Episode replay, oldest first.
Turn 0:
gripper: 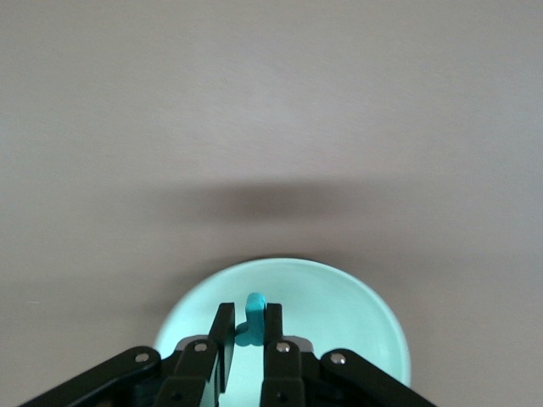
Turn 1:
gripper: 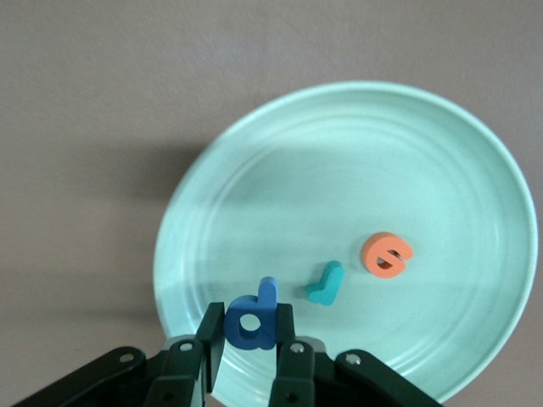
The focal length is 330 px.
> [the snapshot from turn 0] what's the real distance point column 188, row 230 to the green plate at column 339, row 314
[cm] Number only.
14.0
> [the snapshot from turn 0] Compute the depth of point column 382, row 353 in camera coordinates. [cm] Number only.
26.2
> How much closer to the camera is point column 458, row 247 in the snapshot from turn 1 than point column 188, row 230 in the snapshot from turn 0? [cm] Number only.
7.4
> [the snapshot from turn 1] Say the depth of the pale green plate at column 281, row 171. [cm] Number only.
17.2
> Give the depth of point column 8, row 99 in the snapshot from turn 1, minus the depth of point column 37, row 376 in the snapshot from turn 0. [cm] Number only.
-11.6
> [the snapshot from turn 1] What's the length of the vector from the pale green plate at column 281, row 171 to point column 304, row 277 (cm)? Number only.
6.4
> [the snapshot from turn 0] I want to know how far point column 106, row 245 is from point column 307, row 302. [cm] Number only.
16.8
